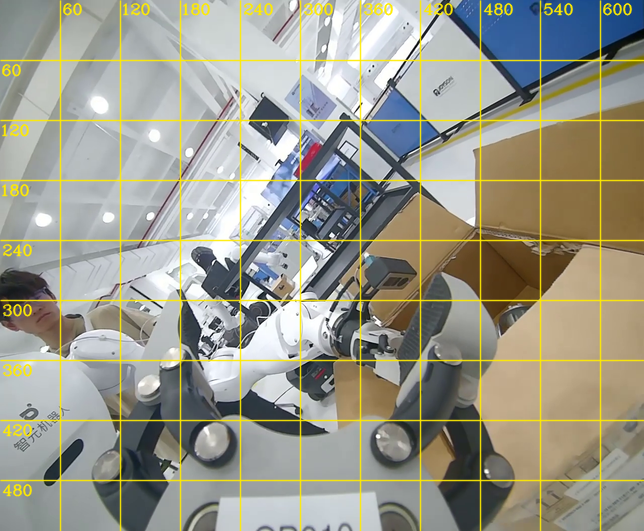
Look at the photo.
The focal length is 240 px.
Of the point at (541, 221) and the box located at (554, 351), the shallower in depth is the box located at (554, 351).
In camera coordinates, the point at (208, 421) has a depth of 6.7 cm.
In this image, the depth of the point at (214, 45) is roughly 313.7 cm.
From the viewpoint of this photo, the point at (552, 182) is 23.8 cm away.
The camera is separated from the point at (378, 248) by 47.0 cm.
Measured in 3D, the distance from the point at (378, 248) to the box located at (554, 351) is 30.5 cm.
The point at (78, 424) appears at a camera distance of 32.0 cm.
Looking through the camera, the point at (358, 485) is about 5.6 cm away.
